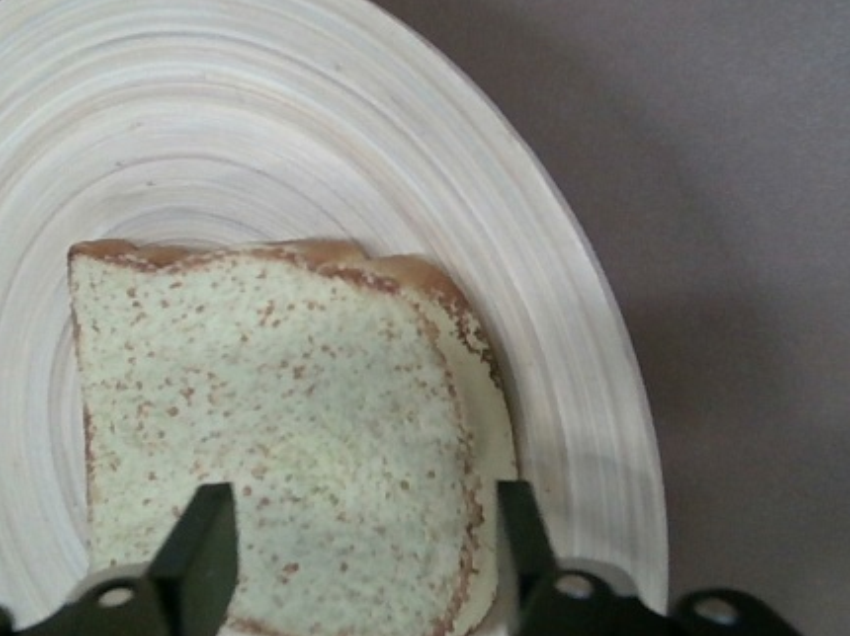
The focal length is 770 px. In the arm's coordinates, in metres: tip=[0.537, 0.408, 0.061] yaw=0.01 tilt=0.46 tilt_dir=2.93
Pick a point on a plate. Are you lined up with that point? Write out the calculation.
Plate: at (186, 93)
Going straight down, the gripper lands at: (412, 483)
Error right in the picture ≈ -0.077 m
Error up in the picture ≈ 0.103 m
Picture right, in the arm's axes = (cos(yaw), sin(yaw)) = (cos(0.01), sin(0.01)) = (1.000, 0.010)
Picture up, in the arm's axes = (-sin(yaw), cos(yaw)) = (-0.010, 1.000)
Move = error right × picture right + error up × picture up = -0.077 × (1.000, 0.010) + 0.103 × (-0.010, 1.000) = (-0.078, 0.102) m
New position = tip + move = (0.537, 0.408) + (-0.078, 0.102) = (0.459, 0.510) m
Distance to move = √((-0.078)² + 0.102²) = 0.128 m
Lined up (within 0.02 m)? 0.128 ≥ 0.02, so no
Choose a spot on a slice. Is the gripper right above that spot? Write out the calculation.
Slice: at (311, 374)
Going straight down, the gripper lands at: (412, 483)
Error right in the picture ≈ -0.030 m
Error up in the picture ≈ 0.024 m
Picture right, in the arm's axes = (cos(yaw), sin(yaw)) = (cos(0.01), sin(0.01)) = (1.000, 0.010)
Picture up, in the arm's axes = (-sin(yaw), cos(yaw)) = (-0.010, 1.000)
Move = error right × picture right + error up × picture up = -0.030 × (1.000, 0.010) + 0.024 × (-0.010, 1.000) = (-0.030, 0.024) m
New position = tip + move = (0.537, 0.408) + (-0.030, 0.024) = (0.507, 0.432) m
Distance to move = √((-0.030)² + 0.024²) = 0.038 m
Lined up (within 0.02 m)? 0.038 ≥ 0.02, so no
